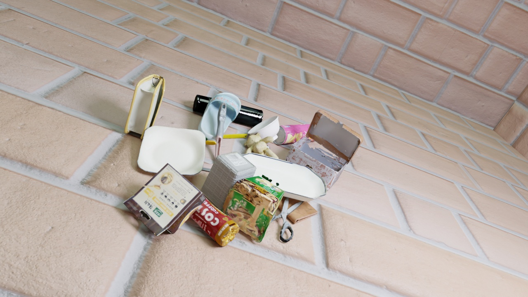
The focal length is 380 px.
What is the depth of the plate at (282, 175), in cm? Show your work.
Edges: (244, 157), (322, 180)
Real size ≈ 22.5 cm
Size in the image = √((322 − 244)² + (180 − 157)²) = 81 px
Depth = focal length × real size ÷ size in the image = 380 × 22.5 ÷ 81 = 105.6 cm
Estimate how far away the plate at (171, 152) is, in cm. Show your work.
Edges: (139, 150), (205, 150)
Real size ≈ 17.1 cm
Size in the image = 205 − 139 = 66 px
Depth = focal length × real size ÷ size in the image = 380 × 17.1 ÷ 66 = 98.5 cm
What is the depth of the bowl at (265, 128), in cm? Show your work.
Edges: (248, 131), (279, 130)
Real size ≈ 10.5 cm
Size in the image = √((279 − 248)² + (131 − 130)²) = 31 px
Depth = focal length × real size ÷ size in the image = 380 × 10.5 ÷ 31 = 128.7 cm
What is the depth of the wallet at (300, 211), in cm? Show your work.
Edges: (279, 205), (317, 213)
Real size ≈ 10.8 cm
Size in the image = √((317 − 279)² + (213 − 205)²) = 39 px
Depth = focal length × real size ÷ size in the image = 380 × 10.8 ÷ 39 = 105.2 cm
